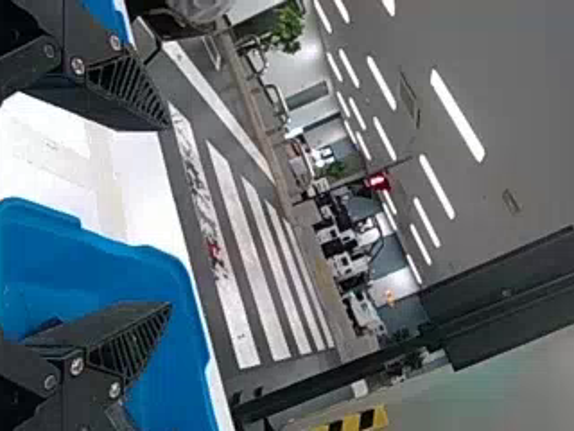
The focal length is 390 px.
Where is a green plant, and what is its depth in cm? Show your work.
Pixel: (287, 27)
Edges: (273, 25), (301, 32)
Span in the image = sqrt((301 - 273)**2 + (32 - 25)**2) = 29 px
Physical span ~ 56.2 cm
Depth = focal length * physical span / span in the image = 390 * 56.2 / 29 = 755.8 cm
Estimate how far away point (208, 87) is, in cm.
515.8
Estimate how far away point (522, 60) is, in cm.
293.0
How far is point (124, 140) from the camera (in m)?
0.600
